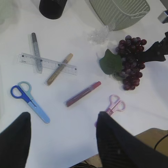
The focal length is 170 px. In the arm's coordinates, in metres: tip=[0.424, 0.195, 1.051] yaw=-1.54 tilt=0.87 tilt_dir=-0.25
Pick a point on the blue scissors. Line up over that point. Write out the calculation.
Blue scissors: pixel (30, 101)
Where the gripper would land: (19, 149)
Error right in the image ≈ 0.011 m
Error up in the image ≈ 0.108 m
Image right, in the arm's axes = (cos(yaw), sin(yaw)) = (cos(-1.54), sin(-1.54)) = (0.031, -1.000)
Image up, in the arm's axes = (-sin(yaw), cos(yaw)) = (1.000, 0.031)
Move = error right * image right + error up * image up = 0.011 * (0.031, -1.000) + 0.108 * (1.000, 0.031) = (0.108, -0.008) m
Target = tip + move = (0.424, 0.195) + (0.108, -0.008) = (0.532, 0.187) m
Distance to move = sqrt(0.108^2 + (-0.008)^2) = 0.108 m
Lined up before the move (within 0.02 m)? 0.108 >= 0.02, so no
